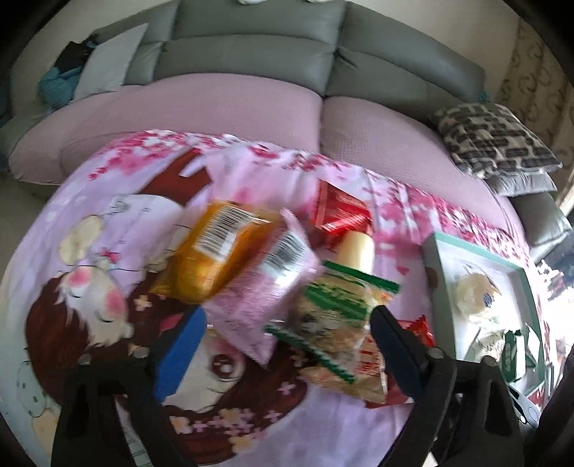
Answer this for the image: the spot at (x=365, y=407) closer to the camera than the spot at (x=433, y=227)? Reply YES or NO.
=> YES
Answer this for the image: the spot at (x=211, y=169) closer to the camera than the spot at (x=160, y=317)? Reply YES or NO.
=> NO
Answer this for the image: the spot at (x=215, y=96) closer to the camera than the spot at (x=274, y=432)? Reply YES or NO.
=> NO
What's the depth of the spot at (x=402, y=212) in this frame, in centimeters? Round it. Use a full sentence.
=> The camera sees the spot at (x=402, y=212) at a depth of 27 cm.
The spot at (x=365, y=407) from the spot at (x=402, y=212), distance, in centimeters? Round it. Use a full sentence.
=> The distance of the spot at (x=365, y=407) from the spot at (x=402, y=212) is about 24 cm.
